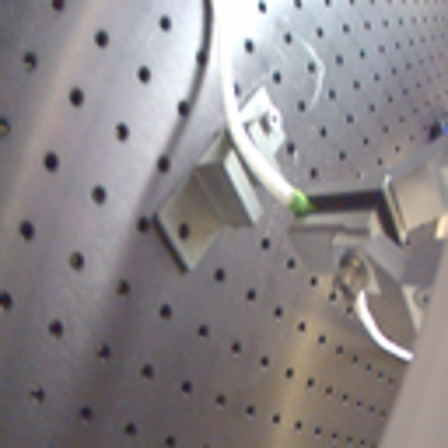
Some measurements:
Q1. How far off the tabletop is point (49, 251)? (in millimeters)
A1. 0 millimeters

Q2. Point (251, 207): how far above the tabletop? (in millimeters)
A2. 29 millimeters

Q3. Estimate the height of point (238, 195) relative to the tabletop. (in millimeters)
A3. 28 millimeters

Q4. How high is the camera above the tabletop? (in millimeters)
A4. 165 millimeters

